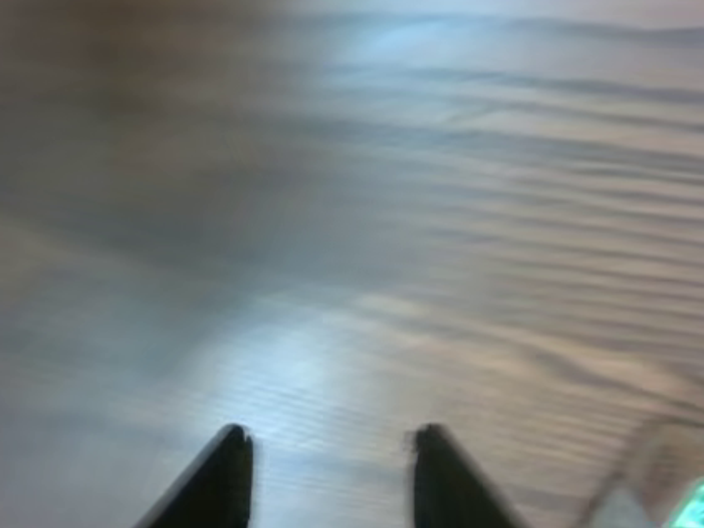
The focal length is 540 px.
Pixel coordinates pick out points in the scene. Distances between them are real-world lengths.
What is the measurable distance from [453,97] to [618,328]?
0.11 metres

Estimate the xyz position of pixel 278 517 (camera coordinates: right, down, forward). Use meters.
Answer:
(-0.031, 0.106, 0.224)

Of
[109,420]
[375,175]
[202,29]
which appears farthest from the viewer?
[109,420]

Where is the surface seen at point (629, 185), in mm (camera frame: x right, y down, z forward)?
(90, -25, 179)

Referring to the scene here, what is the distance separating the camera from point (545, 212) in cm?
17.9

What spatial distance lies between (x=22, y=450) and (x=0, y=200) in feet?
0.32

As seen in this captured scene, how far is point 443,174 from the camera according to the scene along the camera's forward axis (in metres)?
0.17

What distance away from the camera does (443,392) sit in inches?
8.10

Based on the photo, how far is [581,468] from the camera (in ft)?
0.77

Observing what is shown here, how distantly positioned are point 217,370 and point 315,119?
94 millimetres

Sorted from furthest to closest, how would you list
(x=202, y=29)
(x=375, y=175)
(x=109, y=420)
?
(x=109, y=420), (x=375, y=175), (x=202, y=29)

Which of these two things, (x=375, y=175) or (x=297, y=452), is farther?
(x=297, y=452)

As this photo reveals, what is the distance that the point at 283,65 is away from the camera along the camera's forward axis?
14.9 centimetres

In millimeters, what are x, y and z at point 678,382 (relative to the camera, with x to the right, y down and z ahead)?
(128, 47, 219)

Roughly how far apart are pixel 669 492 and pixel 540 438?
0.162ft

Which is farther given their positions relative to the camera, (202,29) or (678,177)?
(678,177)

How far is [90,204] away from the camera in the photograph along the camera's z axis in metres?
0.16

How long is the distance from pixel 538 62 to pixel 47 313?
17.1 centimetres

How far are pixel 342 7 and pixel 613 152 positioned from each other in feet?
0.31

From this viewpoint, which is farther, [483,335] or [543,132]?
[483,335]

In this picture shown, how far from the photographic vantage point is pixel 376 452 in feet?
0.71

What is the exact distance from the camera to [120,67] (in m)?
0.14

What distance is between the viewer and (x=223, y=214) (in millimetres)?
165
